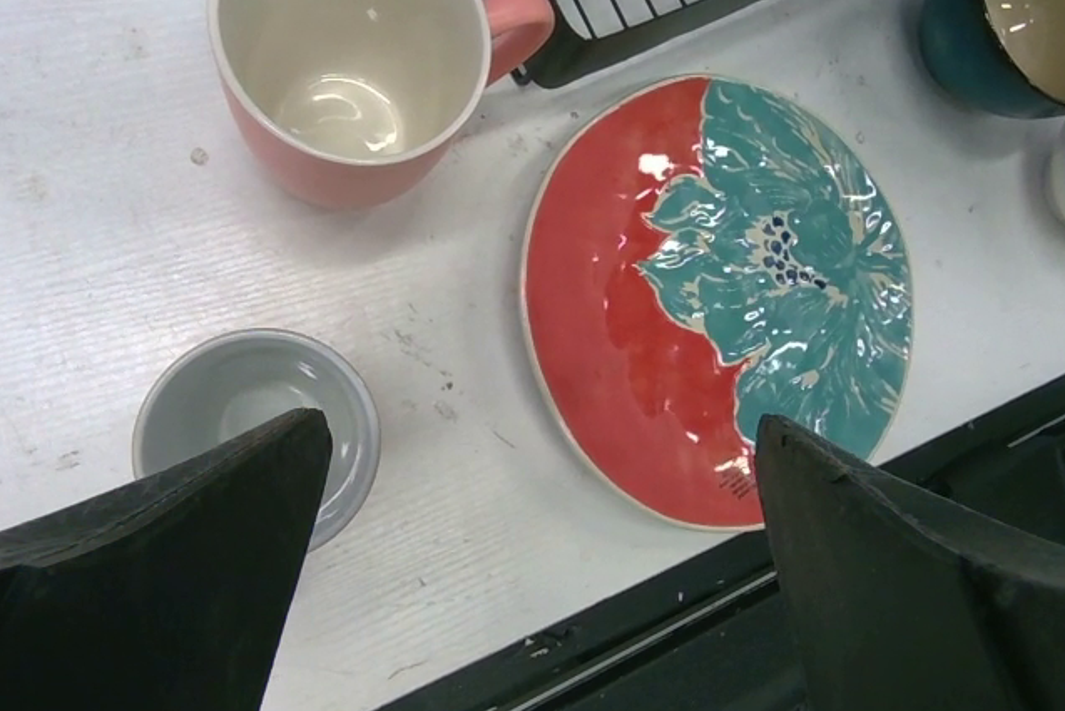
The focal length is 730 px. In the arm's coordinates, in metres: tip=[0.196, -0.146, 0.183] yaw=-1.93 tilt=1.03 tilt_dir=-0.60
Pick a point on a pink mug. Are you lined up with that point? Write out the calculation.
Pink mug: pixel (363, 42)
Spot straight below the gripper: (409, 418)
Gap right in the image ~ -0.028 m
Gap up in the image ~ 0.145 m
Image right, in the arm's axes = (cos(yaw), sin(yaw)) = (cos(-1.93), sin(-1.93)) = (-0.352, -0.936)
Image up, in the arm's axes = (-sin(yaw), cos(yaw)) = (0.936, -0.352)
Move = gap right * image right + gap up * image up = -0.028 * (-0.352, -0.936) + 0.145 * (0.936, -0.352) = (0.146, -0.025) m
Target = tip + move = (0.196, -0.146) + (0.146, -0.025) = (0.342, -0.171) m
Distance to move = sqrt(0.146**2 + (-0.025)**2) = 0.148 m
Lined up (within 0.02 m)? 0.148 >= 0.02, so no
